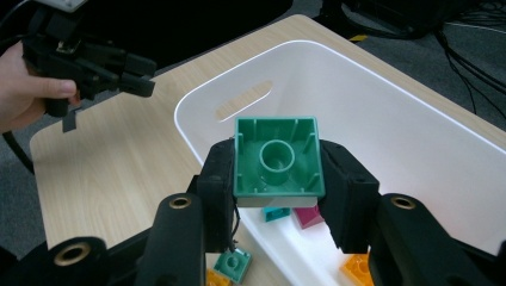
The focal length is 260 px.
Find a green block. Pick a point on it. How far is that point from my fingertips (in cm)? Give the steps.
Where the fingertips would meet: pixel (273, 157), depth ≈ 11.2 cm
Green block: pixel (278, 173), depth ≈ 9.1 cm
Ahead = object depth - fingertip depth = 9.1 - 11.2 = -2.1 cm
Right of the fingertips ≈ 0.0 cm
Down from the fingertips ≈ 0.4 cm
Total distance = √(ahead² + right² + down²) = √((-2.1)² + 0.0² + 0.4²) = 2.1 cm
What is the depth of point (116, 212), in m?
0.343
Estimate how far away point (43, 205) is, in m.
0.356
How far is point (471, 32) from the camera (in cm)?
152.4
